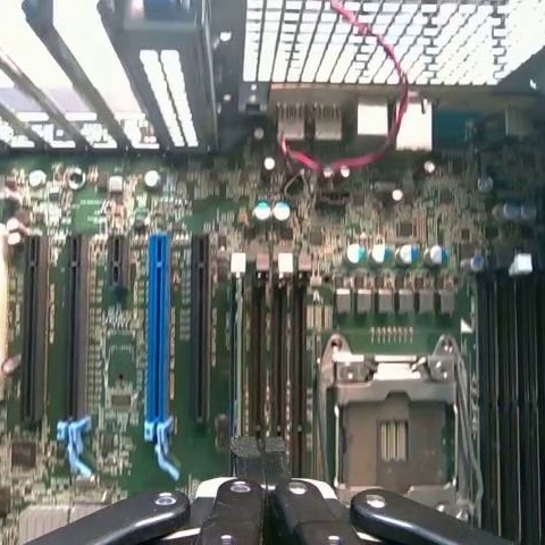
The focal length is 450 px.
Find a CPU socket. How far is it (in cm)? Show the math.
Position in the image: (387, 421)
Endpoints: (321, 425), (470, 425)
Size in pixels = 470 − 321 = 149 px
Real size ≈ 7.4 cm
Distance from the camera = focal length × real size ÷ size in pixels = 450 × 7.4 ÷ 149 = 22.3 cm
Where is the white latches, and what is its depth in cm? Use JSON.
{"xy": [237, 265], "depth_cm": 20.7}
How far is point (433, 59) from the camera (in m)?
0.175
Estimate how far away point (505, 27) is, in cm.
15.3
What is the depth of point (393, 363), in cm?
22.1
